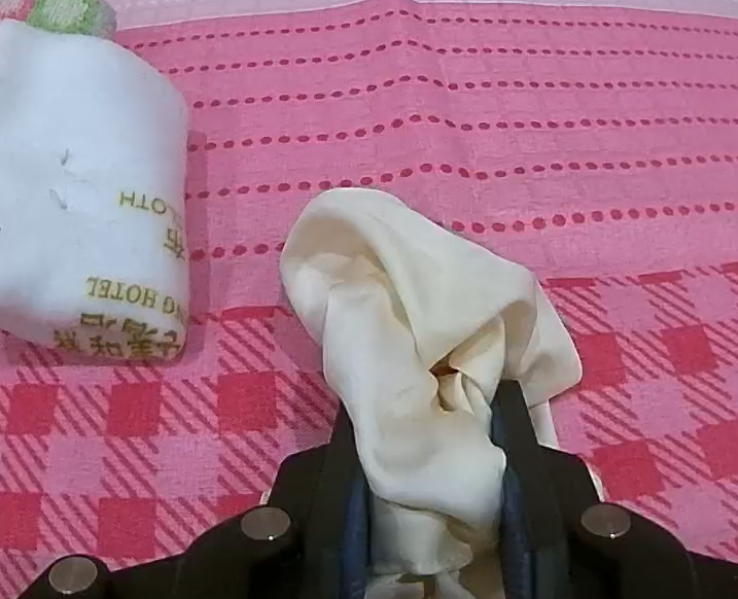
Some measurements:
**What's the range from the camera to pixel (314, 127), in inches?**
7 inches

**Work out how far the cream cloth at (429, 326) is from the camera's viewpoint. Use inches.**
4 inches

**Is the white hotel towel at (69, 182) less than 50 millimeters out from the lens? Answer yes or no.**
no

